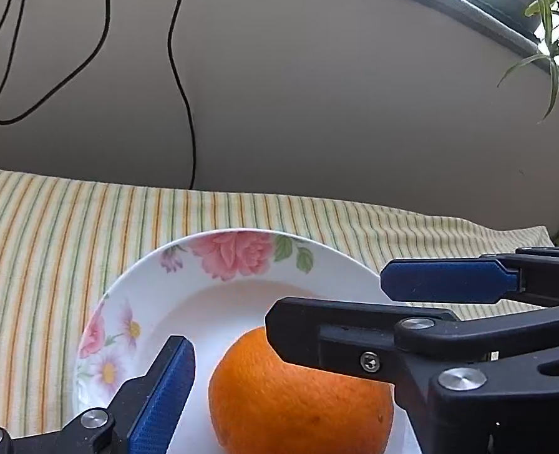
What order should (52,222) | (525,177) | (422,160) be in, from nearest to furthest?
(52,222)
(422,160)
(525,177)

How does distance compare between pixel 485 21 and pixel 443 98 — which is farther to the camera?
pixel 443 98

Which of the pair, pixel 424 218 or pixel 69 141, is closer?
pixel 424 218

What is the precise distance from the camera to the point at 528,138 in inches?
18.71

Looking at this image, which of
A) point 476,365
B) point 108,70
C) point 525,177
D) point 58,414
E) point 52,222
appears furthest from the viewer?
point 525,177

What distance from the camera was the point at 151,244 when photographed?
22.2 centimetres

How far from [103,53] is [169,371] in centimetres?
31.8

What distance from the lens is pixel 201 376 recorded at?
17.1cm

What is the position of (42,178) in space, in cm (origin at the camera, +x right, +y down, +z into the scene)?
(-16.7, -3.6, 23.1)

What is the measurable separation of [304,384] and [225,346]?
0.079 metres

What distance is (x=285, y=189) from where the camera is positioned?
0.479m

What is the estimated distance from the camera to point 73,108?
1.094 feet

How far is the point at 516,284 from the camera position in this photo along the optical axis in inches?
5.05

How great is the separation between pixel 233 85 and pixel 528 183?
0.509m

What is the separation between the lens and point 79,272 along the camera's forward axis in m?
0.192

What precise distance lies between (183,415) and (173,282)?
2.51 inches

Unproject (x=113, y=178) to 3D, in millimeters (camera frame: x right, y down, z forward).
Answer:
(-191, -56, 409)

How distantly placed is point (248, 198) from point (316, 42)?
0.183 m

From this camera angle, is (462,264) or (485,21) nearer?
(462,264)

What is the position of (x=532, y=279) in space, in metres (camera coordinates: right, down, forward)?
(0.096, 0.019, 0.122)

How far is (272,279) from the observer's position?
20.8 centimetres

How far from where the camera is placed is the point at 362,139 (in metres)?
0.438
